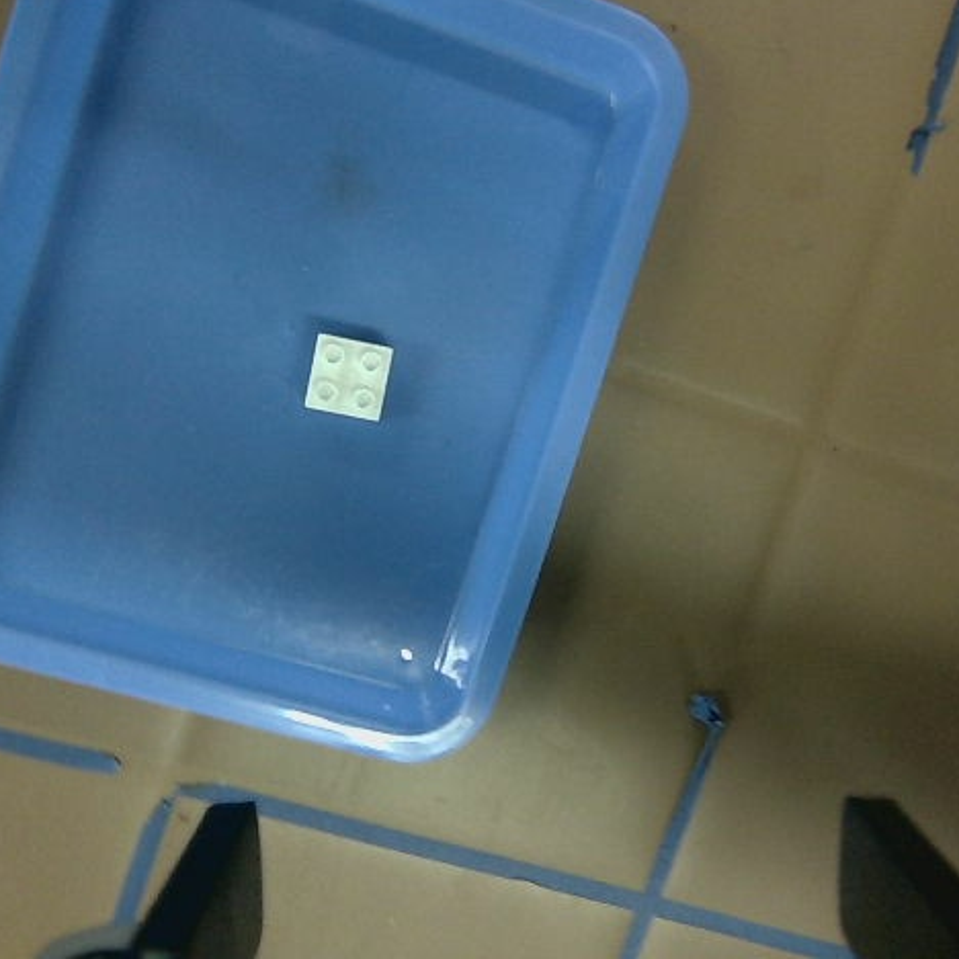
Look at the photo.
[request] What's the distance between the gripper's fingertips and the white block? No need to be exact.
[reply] 11 in
